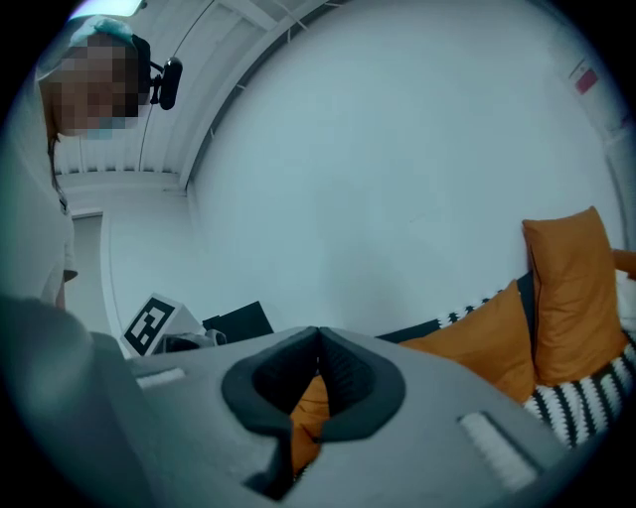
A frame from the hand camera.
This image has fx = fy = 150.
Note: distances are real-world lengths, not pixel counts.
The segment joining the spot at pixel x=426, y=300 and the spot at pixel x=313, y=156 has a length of 805 millimetres.
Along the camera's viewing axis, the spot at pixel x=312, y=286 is 756 millimetres out.
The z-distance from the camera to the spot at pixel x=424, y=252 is 473 millimetres.
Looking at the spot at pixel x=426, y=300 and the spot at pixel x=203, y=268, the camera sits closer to the spot at pixel x=426, y=300.
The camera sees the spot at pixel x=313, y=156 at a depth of 656 millimetres.
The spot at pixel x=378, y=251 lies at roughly 567 millimetres from the camera.
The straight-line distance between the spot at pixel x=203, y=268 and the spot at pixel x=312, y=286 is 1465 millimetres.
